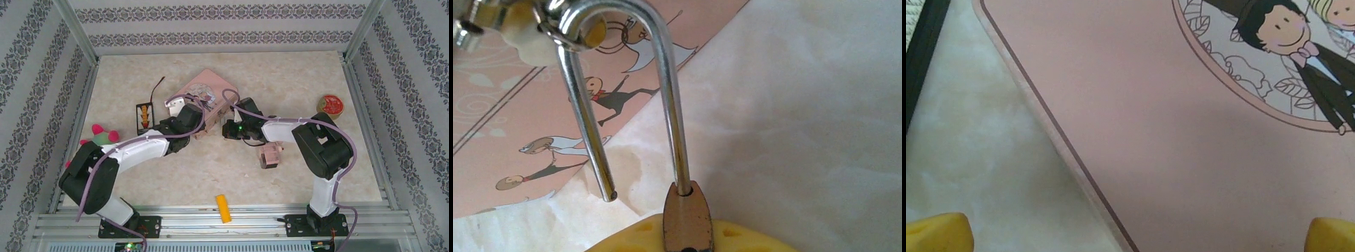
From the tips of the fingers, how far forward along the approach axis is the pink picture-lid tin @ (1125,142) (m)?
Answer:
0.024
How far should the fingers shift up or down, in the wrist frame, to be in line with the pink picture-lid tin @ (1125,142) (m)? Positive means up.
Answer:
+0.014
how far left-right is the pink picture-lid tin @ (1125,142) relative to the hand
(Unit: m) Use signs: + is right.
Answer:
-0.007
